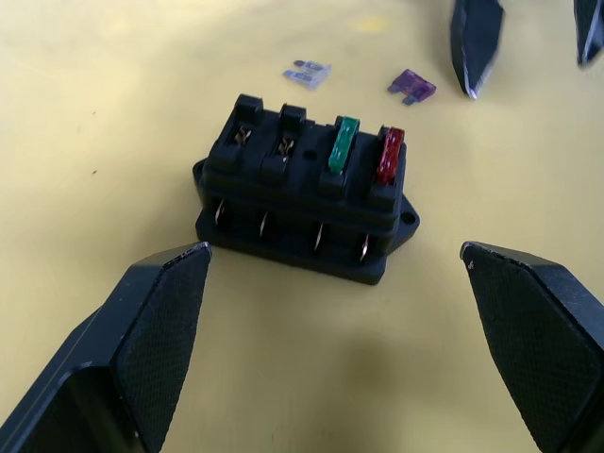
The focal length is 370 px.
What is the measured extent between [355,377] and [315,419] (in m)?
0.02

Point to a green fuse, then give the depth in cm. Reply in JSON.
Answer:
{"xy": [343, 143], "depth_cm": 10.8}

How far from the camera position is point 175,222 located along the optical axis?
12.8cm

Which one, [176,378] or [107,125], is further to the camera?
[107,125]

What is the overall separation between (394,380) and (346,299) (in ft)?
0.09

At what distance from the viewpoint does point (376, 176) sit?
106mm

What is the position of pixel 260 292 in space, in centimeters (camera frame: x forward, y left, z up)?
(11.7, 1.4, -2.0)

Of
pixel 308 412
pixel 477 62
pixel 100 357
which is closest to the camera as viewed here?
pixel 100 357

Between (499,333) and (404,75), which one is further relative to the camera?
(404,75)

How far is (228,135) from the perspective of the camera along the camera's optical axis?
0.12 m

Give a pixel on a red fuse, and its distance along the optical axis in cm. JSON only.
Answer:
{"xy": [391, 157], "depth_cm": 10.6}

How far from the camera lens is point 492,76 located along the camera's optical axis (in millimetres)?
185

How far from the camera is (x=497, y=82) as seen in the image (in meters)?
0.18

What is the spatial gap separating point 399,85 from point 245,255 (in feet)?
0.38

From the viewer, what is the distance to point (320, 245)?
4.66 inches

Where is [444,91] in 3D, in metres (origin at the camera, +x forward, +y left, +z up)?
(0.177, -0.069, 0.066)

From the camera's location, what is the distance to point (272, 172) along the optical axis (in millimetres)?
105

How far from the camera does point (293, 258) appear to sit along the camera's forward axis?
118 millimetres
